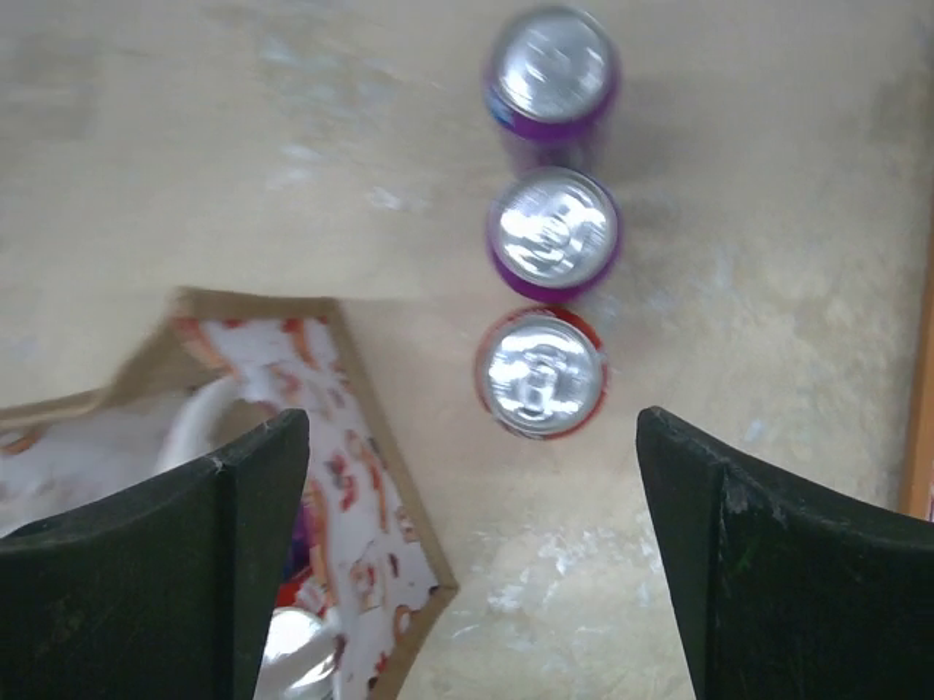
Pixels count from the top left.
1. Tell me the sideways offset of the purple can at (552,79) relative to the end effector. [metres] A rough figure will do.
right: 0.04
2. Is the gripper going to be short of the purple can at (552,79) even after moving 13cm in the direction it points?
Yep.
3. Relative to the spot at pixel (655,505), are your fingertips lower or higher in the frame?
Higher.
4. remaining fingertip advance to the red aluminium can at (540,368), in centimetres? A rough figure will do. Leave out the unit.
8
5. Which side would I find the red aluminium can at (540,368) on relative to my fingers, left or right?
right
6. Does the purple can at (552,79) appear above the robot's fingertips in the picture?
Yep.
